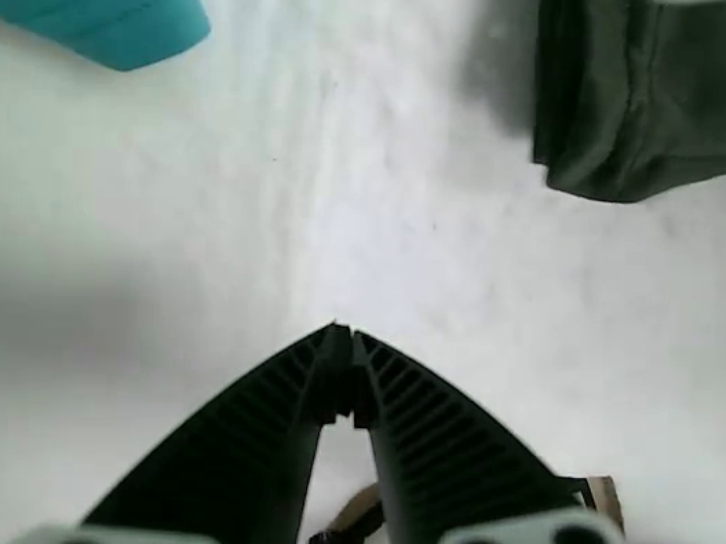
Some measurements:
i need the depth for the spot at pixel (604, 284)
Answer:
It's roughly 0.208 m from the lens.
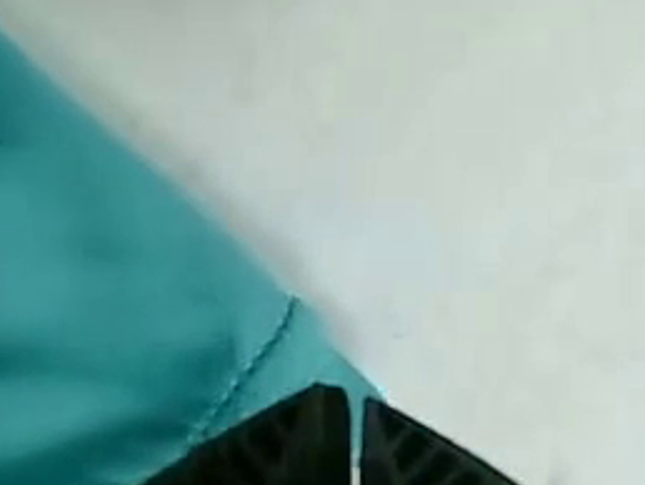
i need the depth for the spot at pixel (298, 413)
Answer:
It's roughly 0.130 m from the lens.
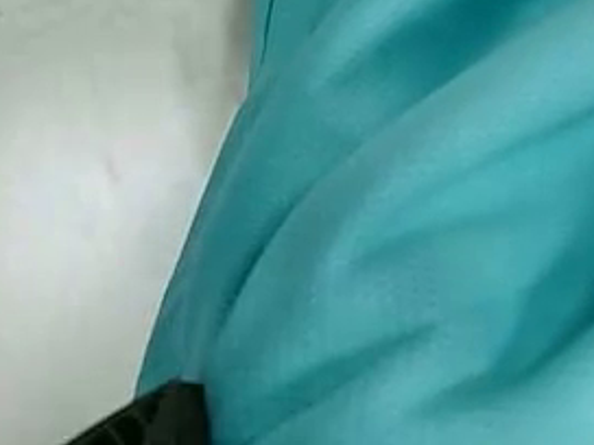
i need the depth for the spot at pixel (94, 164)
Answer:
It's roughly 0.262 m from the lens.
